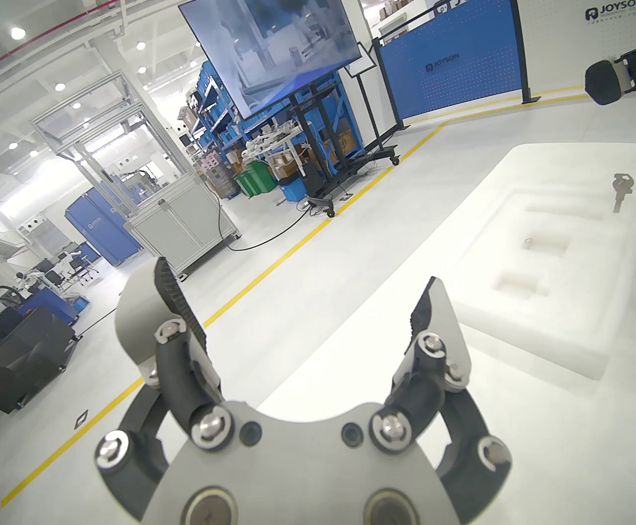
**How far from the camera would you say point <370, 86> is?
A) 3.0 m B) 4.7 m**
A)

**What depth does the camera see point <108, 23> at?
A) 7.1 m B) 3.6 m**
B)

**Seen from the camera, which is farther off, point <514, 93> or point <332, 28>?
A) point <514, 93> B) point <332, 28>**
A)

**Between point <393, 195> and point <72, 305>, how much farther out is the latter?
A) 2.0 m B) 1.1 m**
A)

**Depth reading at point <110, 114>?
A) 2.4 m B) 1.3 m**
A)

**How distant is point <370, 86> from point <393, 195>?
A) 2.0 m B) 2.9 m C) 1.4 m**
A)

